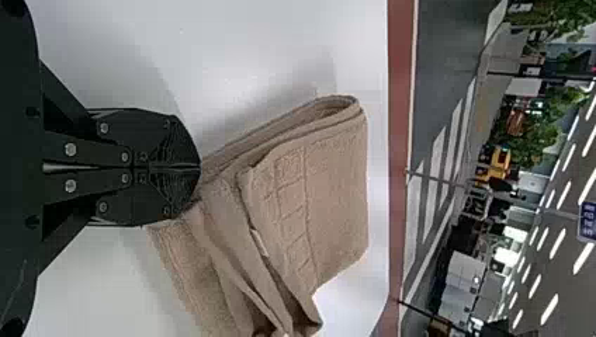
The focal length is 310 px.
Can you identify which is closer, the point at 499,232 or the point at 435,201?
the point at 435,201

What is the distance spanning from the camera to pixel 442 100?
389.9 cm

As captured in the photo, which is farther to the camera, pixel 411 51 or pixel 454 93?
pixel 454 93

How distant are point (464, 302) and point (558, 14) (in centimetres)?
666.7

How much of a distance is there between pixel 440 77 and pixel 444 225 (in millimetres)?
4268

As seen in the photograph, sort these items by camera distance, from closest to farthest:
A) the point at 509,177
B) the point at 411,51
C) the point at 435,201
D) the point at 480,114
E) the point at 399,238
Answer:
1. the point at 411,51
2. the point at 399,238
3. the point at 435,201
4. the point at 480,114
5. the point at 509,177

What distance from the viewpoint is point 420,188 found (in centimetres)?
412.6

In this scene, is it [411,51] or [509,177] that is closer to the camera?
[411,51]

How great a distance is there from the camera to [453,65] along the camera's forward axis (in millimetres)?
3942

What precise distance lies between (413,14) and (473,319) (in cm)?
735.9

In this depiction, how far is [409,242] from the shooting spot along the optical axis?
4391 mm

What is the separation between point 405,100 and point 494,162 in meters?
6.591

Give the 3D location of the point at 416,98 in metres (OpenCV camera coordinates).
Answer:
(1.205, -0.695, 3.084)

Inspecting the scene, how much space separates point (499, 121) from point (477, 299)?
15.101 feet

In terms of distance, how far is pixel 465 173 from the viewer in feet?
23.234

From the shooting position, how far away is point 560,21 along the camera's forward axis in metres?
6.440

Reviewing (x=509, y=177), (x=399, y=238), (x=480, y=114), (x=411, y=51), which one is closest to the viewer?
(x=411, y=51)

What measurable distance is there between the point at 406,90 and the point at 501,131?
6.783 metres

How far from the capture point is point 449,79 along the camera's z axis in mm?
3940

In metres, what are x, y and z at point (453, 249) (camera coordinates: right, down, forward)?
(4.131, 2.187, 8.057)

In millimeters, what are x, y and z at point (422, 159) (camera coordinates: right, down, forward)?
(1566, -99, 3830)

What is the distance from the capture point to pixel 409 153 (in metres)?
3.333

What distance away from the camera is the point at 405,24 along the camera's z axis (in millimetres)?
2390
